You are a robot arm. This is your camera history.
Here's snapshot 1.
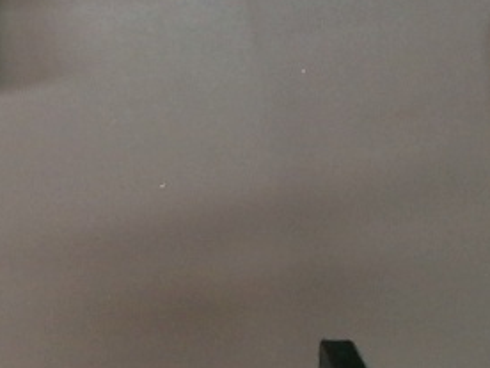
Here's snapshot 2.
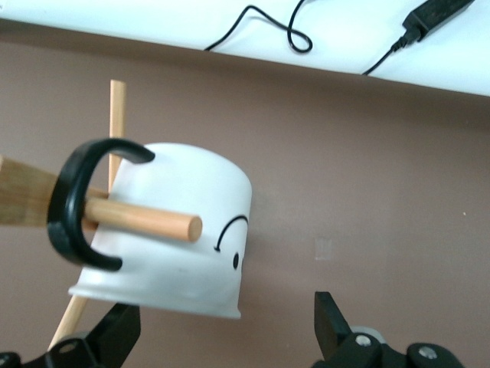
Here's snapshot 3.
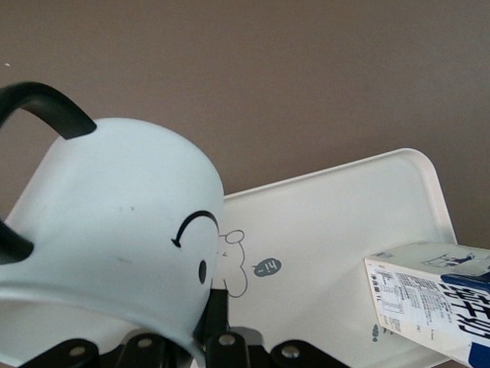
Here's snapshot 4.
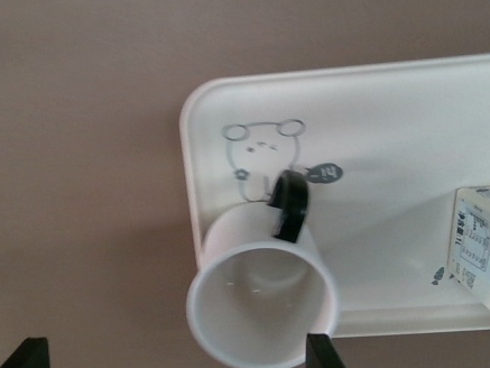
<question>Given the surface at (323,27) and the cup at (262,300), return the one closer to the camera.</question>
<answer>That would be the surface at (323,27).</answer>
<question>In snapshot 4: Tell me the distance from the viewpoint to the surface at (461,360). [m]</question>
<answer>Somewhere near 0.394 metres.</answer>
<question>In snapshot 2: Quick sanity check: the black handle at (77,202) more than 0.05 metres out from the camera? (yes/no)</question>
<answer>Yes.</answer>
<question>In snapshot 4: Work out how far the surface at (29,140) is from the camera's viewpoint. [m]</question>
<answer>Roughly 0.326 metres from the viewpoint.</answer>
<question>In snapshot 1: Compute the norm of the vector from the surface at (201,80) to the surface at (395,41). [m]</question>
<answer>Straight line: 0.154 metres.</answer>
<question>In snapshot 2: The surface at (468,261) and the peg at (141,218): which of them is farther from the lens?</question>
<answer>The surface at (468,261), I'd say.</answer>
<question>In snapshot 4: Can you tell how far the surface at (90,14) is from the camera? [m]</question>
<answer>The surface at (90,14) sits about 0.300 metres away.</answer>
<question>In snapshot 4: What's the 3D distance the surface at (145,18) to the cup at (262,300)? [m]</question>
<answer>roughly 0.237 metres</answer>
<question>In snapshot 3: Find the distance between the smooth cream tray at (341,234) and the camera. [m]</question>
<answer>The depth is 0.397 metres.</answer>
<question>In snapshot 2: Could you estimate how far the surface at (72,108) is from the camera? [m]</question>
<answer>The camera is 0.467 metres from the surface at (72,108).</answer>
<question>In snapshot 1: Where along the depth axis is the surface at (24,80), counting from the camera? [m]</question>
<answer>Depth: 0.531 metres.</answer>
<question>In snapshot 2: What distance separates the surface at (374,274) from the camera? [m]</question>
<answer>It's 0.418 metres away.</answer>
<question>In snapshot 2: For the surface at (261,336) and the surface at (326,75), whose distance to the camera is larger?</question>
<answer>My answer is the surface at (326,75).</answer>
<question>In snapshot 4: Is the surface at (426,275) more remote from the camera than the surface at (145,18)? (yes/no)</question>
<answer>Yes.</answer>
